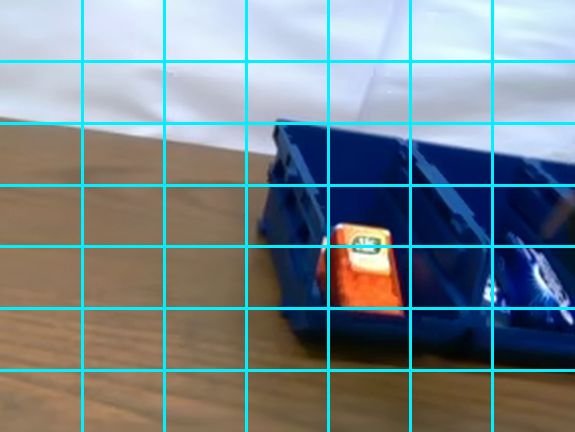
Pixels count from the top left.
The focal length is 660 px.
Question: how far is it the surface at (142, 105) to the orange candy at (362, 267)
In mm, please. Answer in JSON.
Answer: {"estimate_mm": 280}

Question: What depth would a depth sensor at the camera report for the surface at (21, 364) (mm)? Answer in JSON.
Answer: {"estimate_mm": 322}

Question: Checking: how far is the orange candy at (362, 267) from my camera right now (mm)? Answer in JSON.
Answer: {"estimate_mm": 405}

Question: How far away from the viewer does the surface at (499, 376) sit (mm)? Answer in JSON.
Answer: {"estimate_mm": 421}

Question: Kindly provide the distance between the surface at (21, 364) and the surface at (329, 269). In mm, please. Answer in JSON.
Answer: {"estimate_mm": 190}

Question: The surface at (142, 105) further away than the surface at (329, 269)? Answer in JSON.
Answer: {"estimate": true}

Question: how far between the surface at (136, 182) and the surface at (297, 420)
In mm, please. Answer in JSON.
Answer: {"estimate_mm": 262}

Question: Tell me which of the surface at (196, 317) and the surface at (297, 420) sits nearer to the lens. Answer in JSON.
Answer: {"estimate": "surface at (297, 420)"}

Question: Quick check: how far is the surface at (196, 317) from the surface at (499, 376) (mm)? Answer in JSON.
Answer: {"estimate_mm": 186}

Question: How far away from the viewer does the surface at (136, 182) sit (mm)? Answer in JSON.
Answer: {"estimate_mm": 527}

